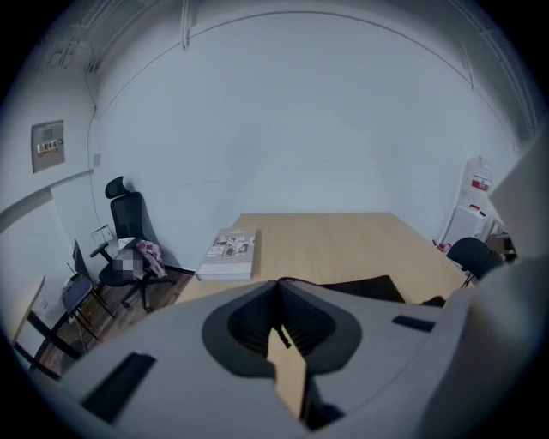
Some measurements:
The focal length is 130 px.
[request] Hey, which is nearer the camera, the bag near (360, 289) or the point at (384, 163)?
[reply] the bag near (360, 289)
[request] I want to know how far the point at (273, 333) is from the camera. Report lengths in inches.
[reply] 8.2 inches
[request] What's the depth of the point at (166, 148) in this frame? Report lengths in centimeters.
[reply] 67.6 centimeters
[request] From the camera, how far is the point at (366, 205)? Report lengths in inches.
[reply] 27.3 inches
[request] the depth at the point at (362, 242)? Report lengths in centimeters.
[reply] 45.8 centimeters
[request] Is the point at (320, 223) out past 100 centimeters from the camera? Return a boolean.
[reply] false
